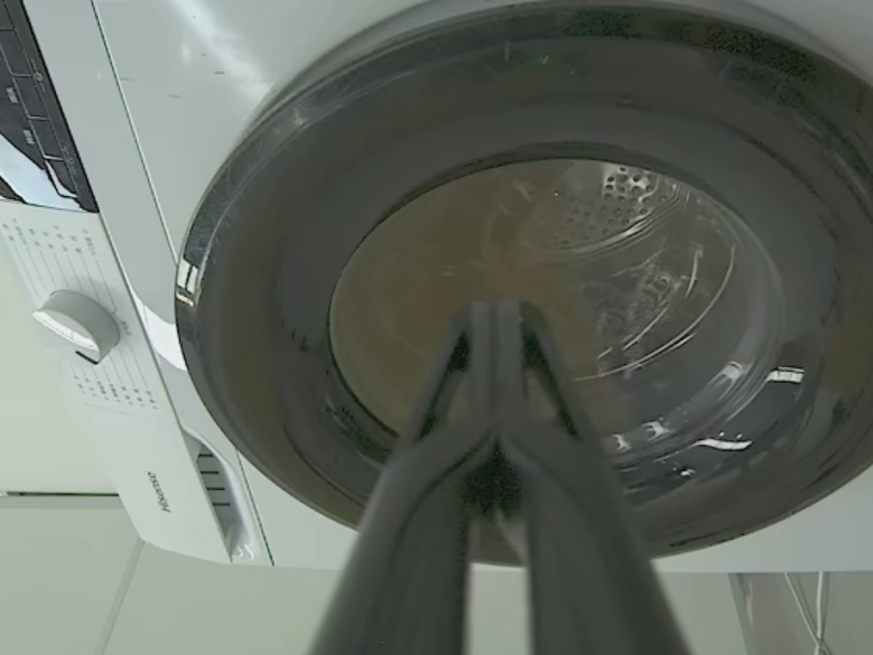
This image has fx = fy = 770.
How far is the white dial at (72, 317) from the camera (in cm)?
51.7
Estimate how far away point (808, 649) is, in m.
1.33
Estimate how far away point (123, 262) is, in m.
0.51
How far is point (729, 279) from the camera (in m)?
0.55
